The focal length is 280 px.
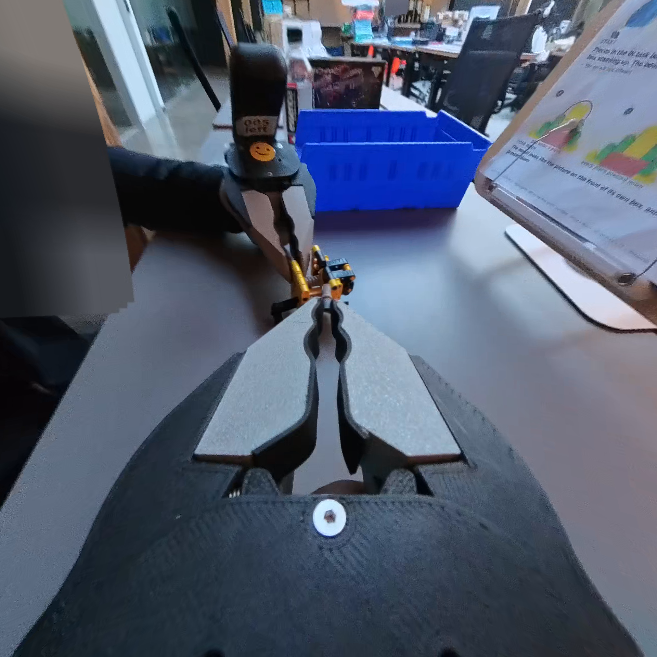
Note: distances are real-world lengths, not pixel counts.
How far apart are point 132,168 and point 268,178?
0.237 metres

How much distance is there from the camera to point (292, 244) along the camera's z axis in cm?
29.8

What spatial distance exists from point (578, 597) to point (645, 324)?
1.312 feet

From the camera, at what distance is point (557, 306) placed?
0.322 meters

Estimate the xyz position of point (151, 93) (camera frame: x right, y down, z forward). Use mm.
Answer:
(-2636, -3485, 4096)

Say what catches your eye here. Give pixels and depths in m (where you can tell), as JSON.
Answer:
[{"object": "tilted instruction sheet", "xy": [586, 142], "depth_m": 0.293}, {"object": "small grey pin", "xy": [325, 298]}, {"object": "blue bin", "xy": [387, 160], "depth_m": 0.407}, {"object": "dark sleeve", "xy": [170, 192], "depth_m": 0.381}, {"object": "lego model", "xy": [327, 277], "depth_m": 0.254}]

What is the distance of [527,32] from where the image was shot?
1.110 metres

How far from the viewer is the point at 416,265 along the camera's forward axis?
0.371 m

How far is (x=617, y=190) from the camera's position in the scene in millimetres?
263

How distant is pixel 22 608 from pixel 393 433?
0.235 metres

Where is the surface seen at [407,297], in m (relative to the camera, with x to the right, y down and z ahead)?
(0.094, -0.037, 0.328)

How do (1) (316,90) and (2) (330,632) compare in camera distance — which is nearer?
(2) (330,632)

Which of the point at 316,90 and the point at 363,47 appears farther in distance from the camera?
the point at 363,47

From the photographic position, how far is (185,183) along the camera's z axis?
37.6 cm

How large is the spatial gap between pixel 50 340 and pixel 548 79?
2.285ft

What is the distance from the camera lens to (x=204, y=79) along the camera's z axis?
38.46 inches

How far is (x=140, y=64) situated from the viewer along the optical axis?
385.7 centimetres

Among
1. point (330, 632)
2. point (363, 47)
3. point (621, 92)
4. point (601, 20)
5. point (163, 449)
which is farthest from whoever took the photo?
point (363, 47)
